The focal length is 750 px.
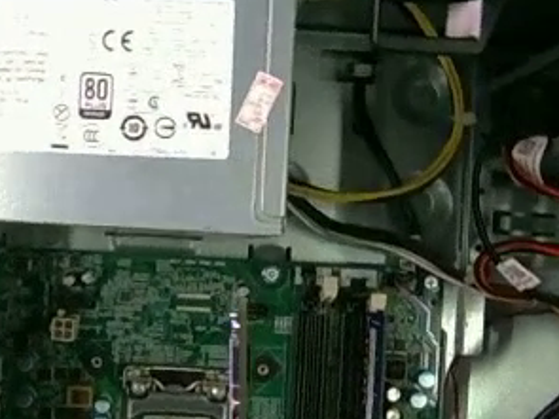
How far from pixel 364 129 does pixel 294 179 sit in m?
0.050

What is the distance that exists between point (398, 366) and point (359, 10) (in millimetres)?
154

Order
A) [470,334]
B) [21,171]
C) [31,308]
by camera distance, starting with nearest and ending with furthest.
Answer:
[21,171] < [31,308] < [470,334]

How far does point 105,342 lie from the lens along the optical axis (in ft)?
1.079

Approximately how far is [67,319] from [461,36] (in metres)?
0.199

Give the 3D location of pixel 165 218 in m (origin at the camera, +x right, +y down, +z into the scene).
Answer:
(-0.030, 0.003, 0.195)

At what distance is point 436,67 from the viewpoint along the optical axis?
36.6 cm

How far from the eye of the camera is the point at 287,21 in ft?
0.661

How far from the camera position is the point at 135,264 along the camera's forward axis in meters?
0.333

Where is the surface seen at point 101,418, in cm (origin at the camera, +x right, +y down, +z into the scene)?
(-7.8, 9.1, 31.9)

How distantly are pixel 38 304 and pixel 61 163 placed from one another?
0.153 metres

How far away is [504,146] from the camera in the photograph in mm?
318

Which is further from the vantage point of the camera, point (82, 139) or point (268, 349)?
point (268, 349)

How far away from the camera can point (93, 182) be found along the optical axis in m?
0.193

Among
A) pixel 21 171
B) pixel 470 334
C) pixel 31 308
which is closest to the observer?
pixel 21 171

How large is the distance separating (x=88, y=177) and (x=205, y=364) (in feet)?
0.532

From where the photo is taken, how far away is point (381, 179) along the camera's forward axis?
35.8 cm

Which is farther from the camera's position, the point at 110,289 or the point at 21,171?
the point at 110,289

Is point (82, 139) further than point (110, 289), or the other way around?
point (110, 289)

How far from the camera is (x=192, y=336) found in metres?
0.334

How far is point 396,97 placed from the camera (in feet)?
1.189

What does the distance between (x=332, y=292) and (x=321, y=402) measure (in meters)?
0.051

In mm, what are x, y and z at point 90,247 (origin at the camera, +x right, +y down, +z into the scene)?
(-87, 17, 336)
